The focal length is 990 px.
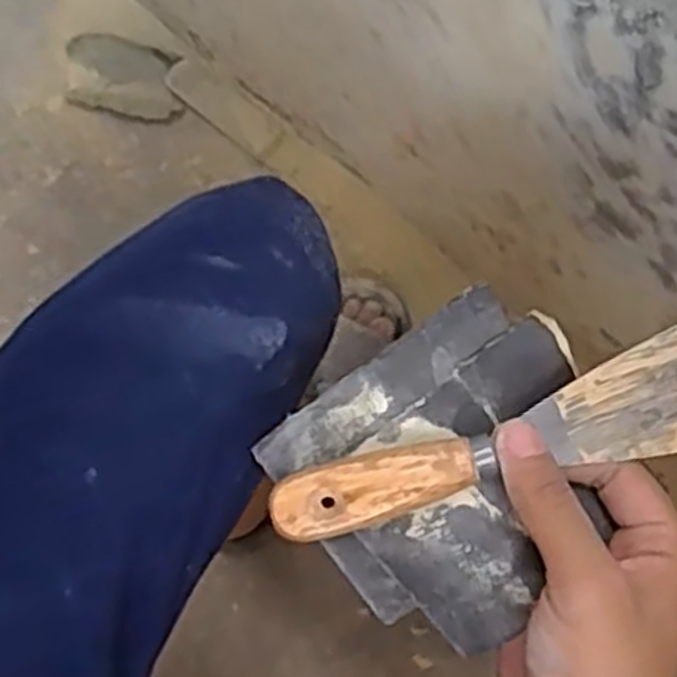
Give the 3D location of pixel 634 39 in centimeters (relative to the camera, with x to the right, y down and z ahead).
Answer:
(14.6, -14.7, 48.8)

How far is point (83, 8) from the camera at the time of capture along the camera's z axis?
114.6 centimetres

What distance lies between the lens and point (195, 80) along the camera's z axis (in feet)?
3.596

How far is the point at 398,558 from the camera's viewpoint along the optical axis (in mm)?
374

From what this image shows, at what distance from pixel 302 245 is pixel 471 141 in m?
0.301

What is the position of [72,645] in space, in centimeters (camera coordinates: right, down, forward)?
(-11.1, 13.2, 43.9)

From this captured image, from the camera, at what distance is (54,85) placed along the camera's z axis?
3.692 ft

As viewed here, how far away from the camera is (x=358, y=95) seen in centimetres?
86.0

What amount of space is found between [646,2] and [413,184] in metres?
0.474

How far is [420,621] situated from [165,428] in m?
0.519

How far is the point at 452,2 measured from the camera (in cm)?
60.8

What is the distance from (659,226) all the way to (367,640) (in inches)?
19.02

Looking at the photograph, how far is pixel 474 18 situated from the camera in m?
0.604

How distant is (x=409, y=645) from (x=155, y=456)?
0.522 metres

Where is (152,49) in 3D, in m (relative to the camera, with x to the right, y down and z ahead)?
(-0.183, -0.293, 1.116)

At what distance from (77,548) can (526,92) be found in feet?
1.220

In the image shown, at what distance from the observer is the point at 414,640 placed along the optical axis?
2.902ft

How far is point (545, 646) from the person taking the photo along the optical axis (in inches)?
12.31
